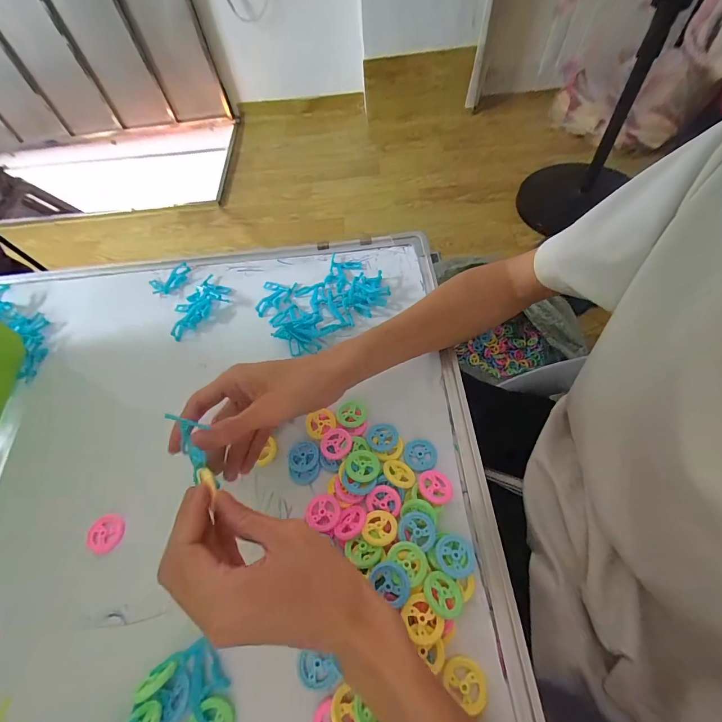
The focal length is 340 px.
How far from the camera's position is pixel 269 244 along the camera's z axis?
1323 millimetres

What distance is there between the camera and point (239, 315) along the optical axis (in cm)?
43.0

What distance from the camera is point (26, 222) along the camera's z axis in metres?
1.396

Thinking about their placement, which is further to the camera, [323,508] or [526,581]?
[526,581]

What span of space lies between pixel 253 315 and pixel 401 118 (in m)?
1.658

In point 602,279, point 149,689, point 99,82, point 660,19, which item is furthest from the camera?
point 99,82

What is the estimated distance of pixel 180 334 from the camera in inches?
16.13

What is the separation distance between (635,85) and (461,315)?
108.2 centimetres

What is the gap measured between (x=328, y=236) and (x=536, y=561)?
4.146ft

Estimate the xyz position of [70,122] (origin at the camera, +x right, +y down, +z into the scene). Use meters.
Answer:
(-1.434, -1.178, 1.683)

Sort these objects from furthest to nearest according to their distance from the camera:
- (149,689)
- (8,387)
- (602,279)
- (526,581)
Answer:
(8,387) > (526,581) > (602,279) > (149,689)

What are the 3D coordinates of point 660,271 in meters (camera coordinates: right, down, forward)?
(0.220, -0.065, 0.250)

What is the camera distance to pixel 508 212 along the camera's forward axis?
49.45 inches

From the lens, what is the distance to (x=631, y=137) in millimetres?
1207

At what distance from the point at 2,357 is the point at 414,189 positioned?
1314 mm

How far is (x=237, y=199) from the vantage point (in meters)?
1.384

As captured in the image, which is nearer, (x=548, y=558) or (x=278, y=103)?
(x=548, y=558)

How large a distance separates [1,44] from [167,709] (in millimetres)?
2386

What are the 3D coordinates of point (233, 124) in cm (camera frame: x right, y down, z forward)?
(-62.1, -115.2, 166.1)

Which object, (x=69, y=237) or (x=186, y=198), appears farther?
(x=186, y=198)

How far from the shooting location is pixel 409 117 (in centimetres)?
158.5

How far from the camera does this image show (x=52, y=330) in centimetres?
43.7

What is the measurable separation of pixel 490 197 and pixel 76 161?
2180mm
